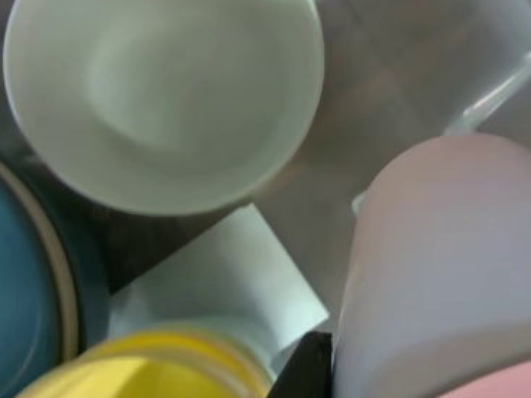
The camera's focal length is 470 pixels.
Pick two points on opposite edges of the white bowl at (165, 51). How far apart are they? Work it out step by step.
Physical span ≈ 11.7 cm
Edges: (5, 70), (321, 70)
Span in pixels = 321 - 5 = 316 px
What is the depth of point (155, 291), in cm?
23.3
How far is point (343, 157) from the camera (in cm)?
24.5
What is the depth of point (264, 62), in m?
0.227
